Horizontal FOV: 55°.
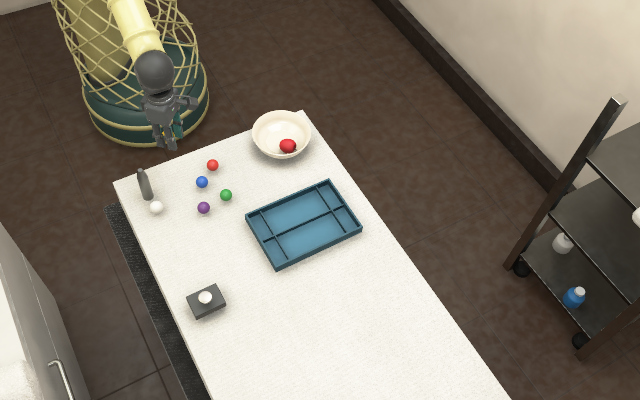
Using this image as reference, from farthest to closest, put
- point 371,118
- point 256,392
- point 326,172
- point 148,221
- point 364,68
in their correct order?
point 364,68
point 371,118
point 326,172
point 148,221
point 256,392

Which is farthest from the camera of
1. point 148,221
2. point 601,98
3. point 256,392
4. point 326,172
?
point 601,98

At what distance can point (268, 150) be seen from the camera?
1766 millimetres

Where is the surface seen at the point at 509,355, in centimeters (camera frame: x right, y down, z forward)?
(73.1, 60.0, 235.3)

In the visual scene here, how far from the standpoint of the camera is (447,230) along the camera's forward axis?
2.656 metres

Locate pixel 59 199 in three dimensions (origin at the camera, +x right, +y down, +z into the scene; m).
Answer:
(-1.123, -0.002, 2.631)

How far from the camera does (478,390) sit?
1.419m

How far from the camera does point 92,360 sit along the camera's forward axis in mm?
2250

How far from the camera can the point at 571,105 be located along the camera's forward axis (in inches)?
99.49

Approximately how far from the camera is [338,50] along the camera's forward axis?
10.666 ft

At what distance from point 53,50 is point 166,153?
92.3 cm

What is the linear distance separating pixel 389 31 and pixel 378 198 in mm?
1122

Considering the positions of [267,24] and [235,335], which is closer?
[235,335]

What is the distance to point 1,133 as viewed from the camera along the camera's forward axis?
281.2cm

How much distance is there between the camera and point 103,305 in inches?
93.40

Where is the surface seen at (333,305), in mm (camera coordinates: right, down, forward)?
(34, 262, 1518)

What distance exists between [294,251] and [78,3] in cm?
144.3

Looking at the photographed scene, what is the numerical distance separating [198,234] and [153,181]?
21.9 centimetres

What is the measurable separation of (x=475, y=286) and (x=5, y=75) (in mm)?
2451

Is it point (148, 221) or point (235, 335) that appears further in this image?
point (148, 221)

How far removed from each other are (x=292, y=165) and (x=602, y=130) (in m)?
0.923

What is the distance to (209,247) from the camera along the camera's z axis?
1589 mm

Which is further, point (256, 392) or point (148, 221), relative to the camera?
point (148, 221)
